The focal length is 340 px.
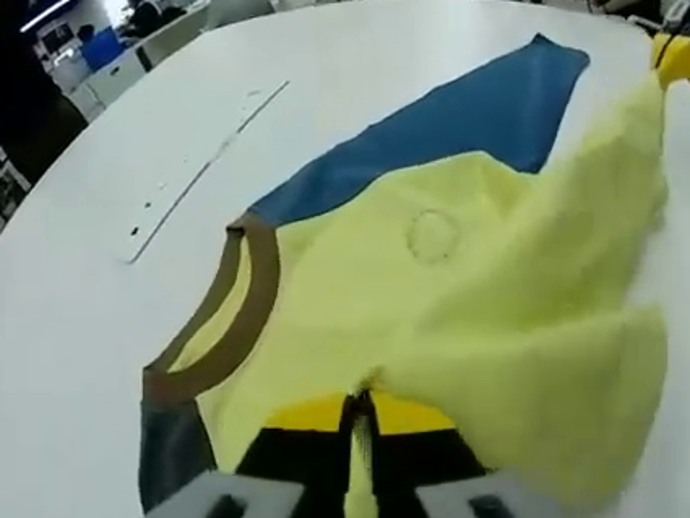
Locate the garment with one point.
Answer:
(470,276)

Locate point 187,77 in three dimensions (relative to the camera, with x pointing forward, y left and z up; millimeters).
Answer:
(550, 311, 353)

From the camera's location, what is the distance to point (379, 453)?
0.077 meters

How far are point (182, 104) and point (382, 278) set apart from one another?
456mm

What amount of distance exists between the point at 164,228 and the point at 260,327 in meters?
0.158

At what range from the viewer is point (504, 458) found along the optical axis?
9.6 cm

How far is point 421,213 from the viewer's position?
0.669 ft

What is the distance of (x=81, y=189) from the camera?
1.296 ft

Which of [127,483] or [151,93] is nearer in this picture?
[127,483]

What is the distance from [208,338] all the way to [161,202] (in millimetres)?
182

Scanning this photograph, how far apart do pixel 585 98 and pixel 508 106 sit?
0.322 ft

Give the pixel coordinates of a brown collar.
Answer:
(210,332)

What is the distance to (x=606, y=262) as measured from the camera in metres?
0.138

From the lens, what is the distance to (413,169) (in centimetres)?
21.9

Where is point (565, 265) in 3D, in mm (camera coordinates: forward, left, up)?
(138, -105, -4)

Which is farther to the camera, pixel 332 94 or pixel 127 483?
pixel 332 94

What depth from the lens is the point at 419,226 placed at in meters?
0.199

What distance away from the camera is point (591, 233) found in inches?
5.53

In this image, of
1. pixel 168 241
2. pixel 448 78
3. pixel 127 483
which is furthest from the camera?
pixel 448 78
